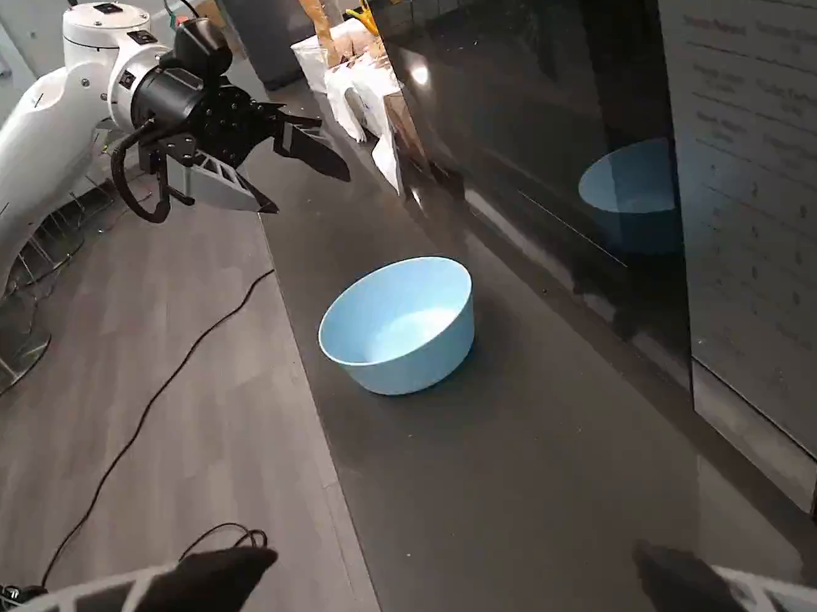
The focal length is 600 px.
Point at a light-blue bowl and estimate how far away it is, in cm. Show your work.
Location: (398, 322)
Opposite edges: (341, 366), (472, 286)
Span in the image = sqrt((472 - 341)**2 + (366 - 286)**2) = 153 px
Actual span ~ 11.7 cm
Depth = focal length * actual span / span in the image = 600 * 11.7 / 153 = 45.9 cm
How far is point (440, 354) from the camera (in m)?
0.412
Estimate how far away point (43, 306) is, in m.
3.411
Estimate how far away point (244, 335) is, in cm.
231.9
